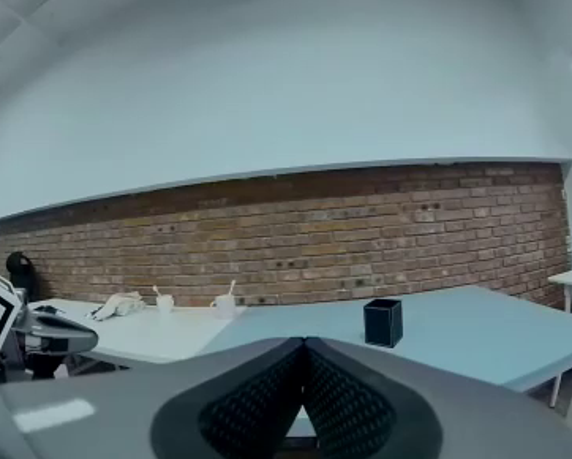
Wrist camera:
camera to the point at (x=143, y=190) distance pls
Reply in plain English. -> Looks like 1.232 m.
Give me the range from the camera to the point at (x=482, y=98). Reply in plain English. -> Maybe 0.917 m.
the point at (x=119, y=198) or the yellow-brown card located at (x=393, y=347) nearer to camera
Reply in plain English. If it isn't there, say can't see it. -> can't see it
